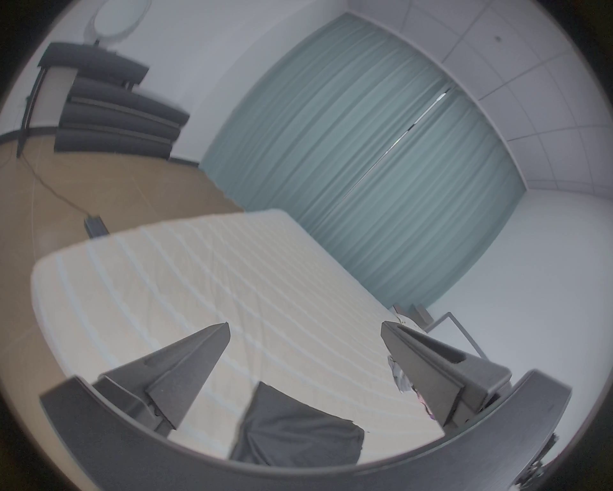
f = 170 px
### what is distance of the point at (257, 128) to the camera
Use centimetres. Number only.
156

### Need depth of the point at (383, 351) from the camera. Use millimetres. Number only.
750

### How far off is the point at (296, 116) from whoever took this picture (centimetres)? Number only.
145

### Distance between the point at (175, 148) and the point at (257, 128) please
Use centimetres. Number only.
91

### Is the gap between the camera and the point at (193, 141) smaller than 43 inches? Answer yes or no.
no

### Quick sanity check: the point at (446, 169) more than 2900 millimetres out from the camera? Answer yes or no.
no

